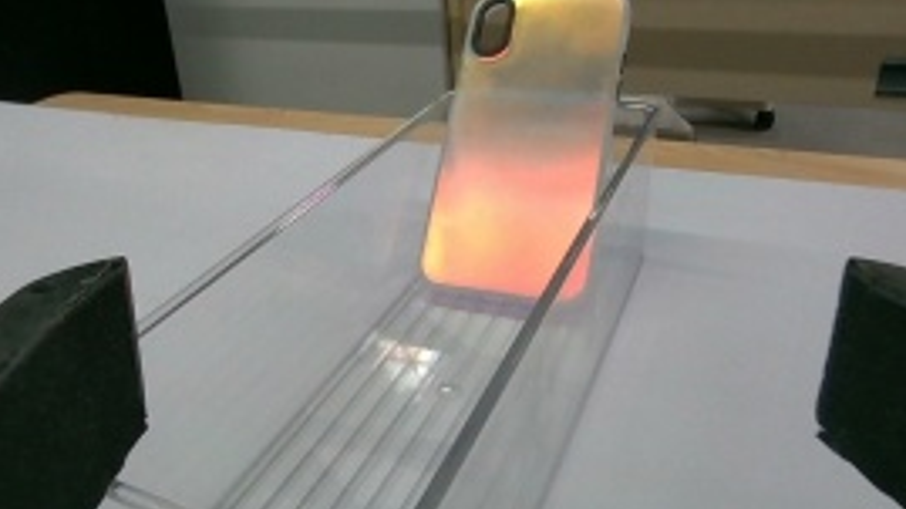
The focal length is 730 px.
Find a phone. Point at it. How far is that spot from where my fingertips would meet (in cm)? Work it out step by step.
Where the fingertips would meet: pixel (470, 280), depth ≈ 11.2 cm
Phone: pixel (547, 45), depth ≈ 32.6 cm
Ahead = object depth − fingertip depth = 32.6 − 11.2 = 21.4 cm
Right of the fingertips ≈ 5.1 cm
Down from the fingertips ≈ -9.2 cm
Total distance = √(ahead² + right² + down²) = √(21.4² + 5.1² + (-9.2)²) = 23.8 cm
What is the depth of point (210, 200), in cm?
44.3
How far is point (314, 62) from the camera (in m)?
1.715
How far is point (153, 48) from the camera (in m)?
1.614
